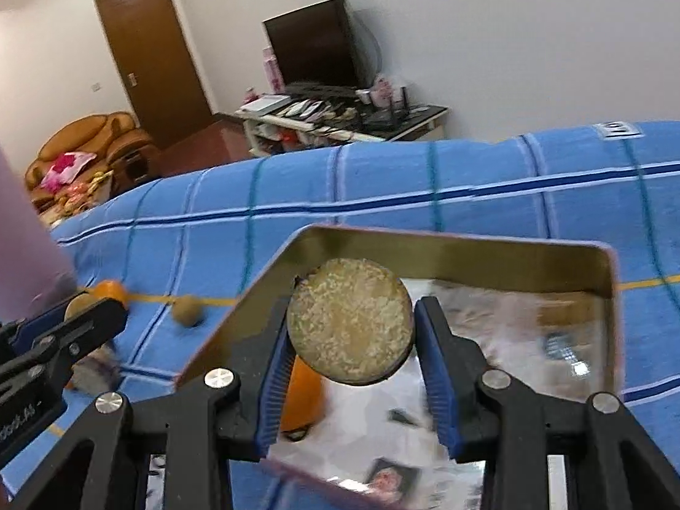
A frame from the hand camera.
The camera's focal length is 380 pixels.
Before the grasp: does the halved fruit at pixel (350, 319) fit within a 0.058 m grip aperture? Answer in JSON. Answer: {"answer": true}
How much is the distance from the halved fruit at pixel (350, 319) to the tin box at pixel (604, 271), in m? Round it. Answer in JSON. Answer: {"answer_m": 0.16}
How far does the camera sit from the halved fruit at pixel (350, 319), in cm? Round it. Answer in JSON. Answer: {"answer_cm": 10}
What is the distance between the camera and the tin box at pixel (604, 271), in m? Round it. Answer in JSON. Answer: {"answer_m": 0.17}
